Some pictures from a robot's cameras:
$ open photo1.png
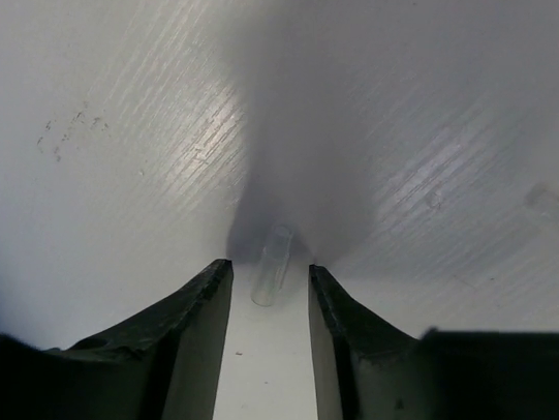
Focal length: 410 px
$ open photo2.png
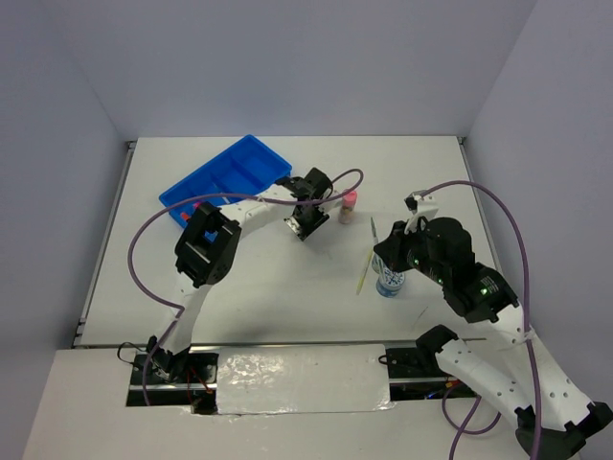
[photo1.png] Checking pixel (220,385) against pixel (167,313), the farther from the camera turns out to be pixel (220,385).
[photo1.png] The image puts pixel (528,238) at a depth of 13.5 cm.
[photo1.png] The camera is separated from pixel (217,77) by 12.2 cm.
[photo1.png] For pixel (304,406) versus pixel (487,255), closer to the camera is pixel (487,255).
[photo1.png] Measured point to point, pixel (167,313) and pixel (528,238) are 11.9 cm apart.
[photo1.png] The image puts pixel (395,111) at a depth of 12.0 cm.
